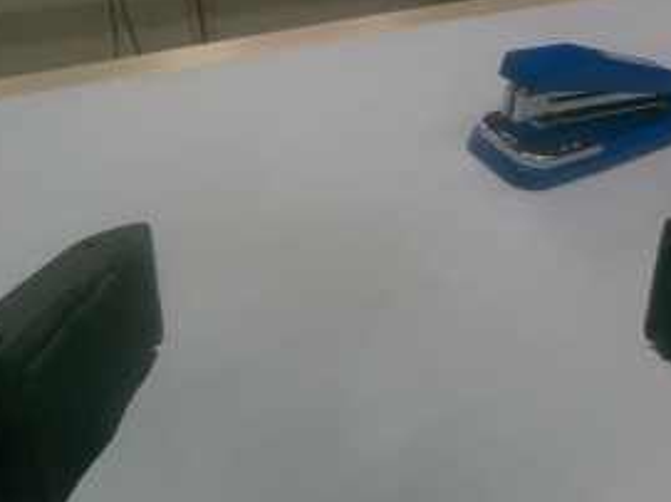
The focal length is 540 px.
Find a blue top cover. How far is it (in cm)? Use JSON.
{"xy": [565, 68], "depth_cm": 25.4}
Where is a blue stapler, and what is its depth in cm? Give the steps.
Location: (595, 110)
Edges: (554, 45), (596, 170)
Span in pixels = √((596 - 554)² + (170 - 45)²) = 132 px
Actual span ≈ 6.7 cm
Depth = focal length × actual span / span in pixels = 540 × 6.7 / 132 = 27.4 cm
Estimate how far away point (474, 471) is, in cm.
15.9
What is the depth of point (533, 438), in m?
0.17
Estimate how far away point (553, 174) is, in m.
0.27
